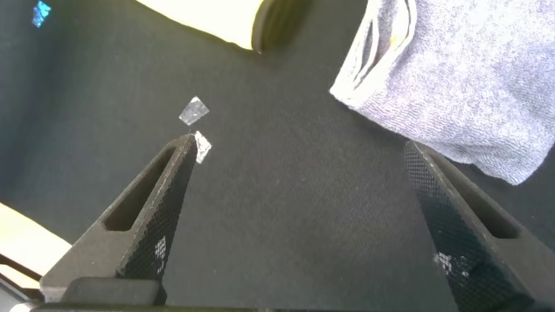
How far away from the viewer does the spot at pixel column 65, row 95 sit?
The spot at pixel column 65, row 95 is at a depth of 30.6 cm.
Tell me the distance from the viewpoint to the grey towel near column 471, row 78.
The camera sees the grey towel near column 471, row 78 at a depth of 19.7 cm.
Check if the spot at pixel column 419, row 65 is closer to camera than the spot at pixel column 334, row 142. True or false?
True
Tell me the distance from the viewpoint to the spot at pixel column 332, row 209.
The distance from the camera to the spot at pixel column 332, row 209 comes out to 26.6 cm.
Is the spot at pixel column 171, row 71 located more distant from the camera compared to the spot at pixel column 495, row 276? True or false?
True
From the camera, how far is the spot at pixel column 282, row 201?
The camera is separated from the spot at pixel column 282, row 201 by 27.5 cm.
